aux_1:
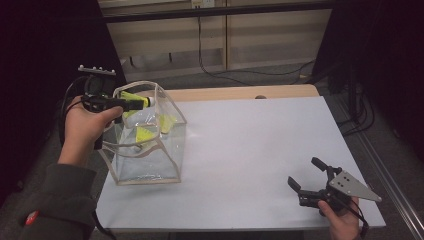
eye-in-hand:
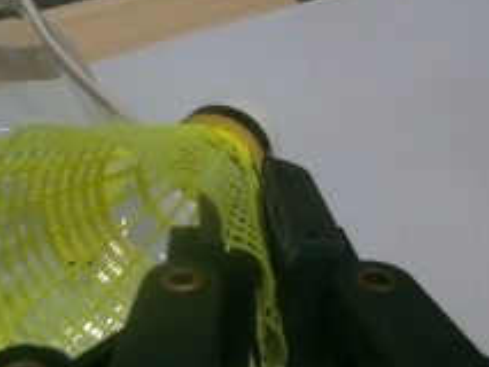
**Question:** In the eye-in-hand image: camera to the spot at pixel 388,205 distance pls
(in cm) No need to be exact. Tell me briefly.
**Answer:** About 45 centimeters.

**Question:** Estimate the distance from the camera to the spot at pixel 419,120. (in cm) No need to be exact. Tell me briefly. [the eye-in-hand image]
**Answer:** Around 51 centimeters.

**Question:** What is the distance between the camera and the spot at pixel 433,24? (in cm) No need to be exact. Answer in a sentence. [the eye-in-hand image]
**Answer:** That's 59 centimeters.

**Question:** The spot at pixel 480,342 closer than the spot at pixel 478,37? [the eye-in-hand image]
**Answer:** yes

